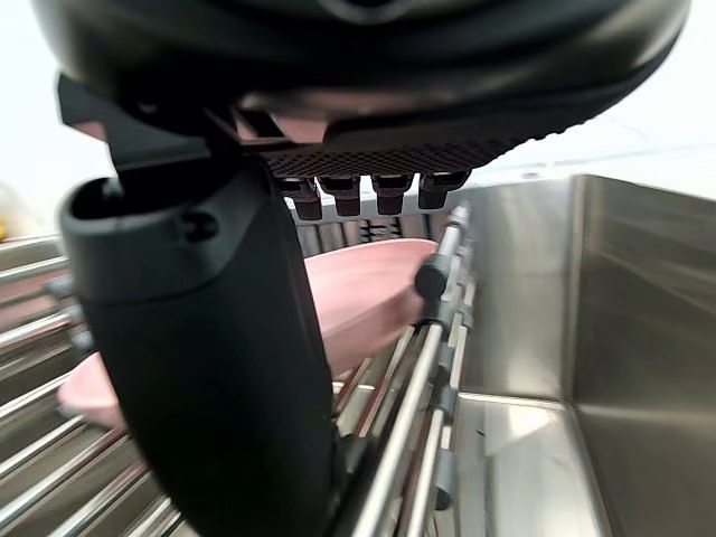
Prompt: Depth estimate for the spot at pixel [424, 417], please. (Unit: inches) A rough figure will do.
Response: 3 in

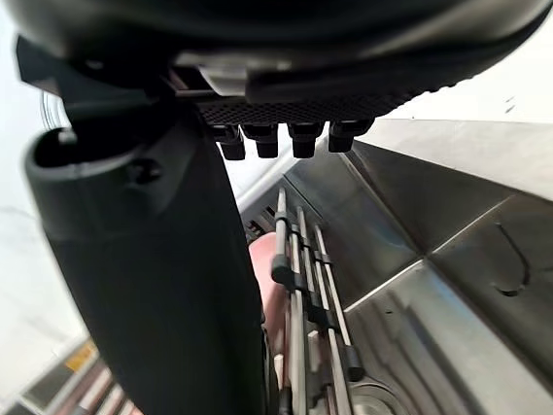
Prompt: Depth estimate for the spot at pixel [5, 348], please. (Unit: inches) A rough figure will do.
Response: 23 in

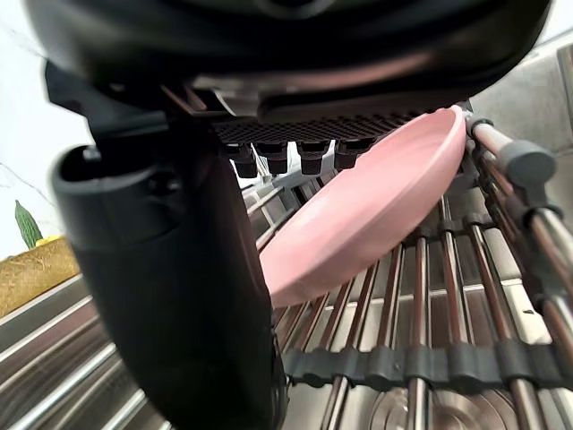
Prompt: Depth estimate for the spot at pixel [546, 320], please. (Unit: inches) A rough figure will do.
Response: 3 in

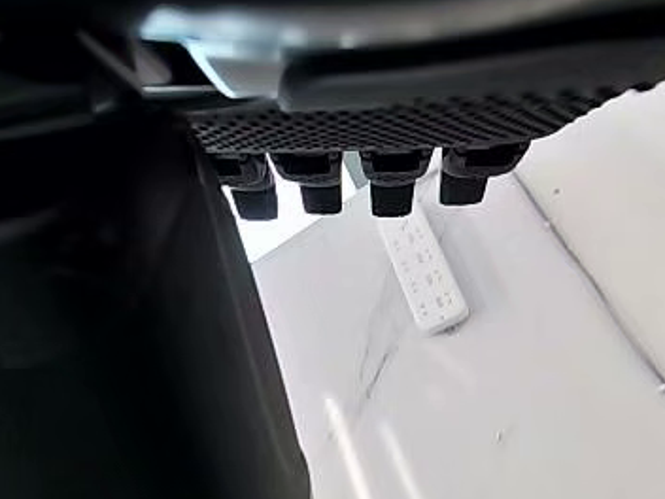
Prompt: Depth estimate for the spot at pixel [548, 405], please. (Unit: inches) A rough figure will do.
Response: 26 in

